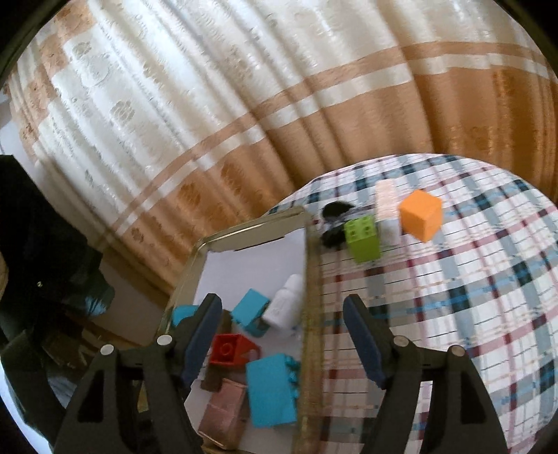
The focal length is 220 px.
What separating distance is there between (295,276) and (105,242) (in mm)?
1077

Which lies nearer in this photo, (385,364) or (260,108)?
(385,364)

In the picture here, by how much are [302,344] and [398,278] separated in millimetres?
120

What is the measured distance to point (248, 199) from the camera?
1.769 feet

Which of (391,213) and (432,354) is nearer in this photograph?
(432,354)

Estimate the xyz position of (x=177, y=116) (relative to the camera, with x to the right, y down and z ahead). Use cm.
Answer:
(-22.8, -27.1, 37.2)

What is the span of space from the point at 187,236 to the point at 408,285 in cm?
71.3

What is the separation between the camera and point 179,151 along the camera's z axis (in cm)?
53.1

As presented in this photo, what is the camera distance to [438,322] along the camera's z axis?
0.463 feet

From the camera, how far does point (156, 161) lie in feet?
1.642

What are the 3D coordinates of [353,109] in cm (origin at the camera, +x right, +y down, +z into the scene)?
(13.0, -23.5, 31.8)

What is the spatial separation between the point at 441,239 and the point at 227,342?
0.250 meters

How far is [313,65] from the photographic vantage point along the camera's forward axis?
0.273 metres

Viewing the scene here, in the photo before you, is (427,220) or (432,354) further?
(427,220)

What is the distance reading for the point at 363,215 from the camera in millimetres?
242

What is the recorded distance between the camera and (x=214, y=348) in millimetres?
182

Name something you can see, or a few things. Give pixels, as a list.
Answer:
- table (470, 297)

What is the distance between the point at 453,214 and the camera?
0.196 metres
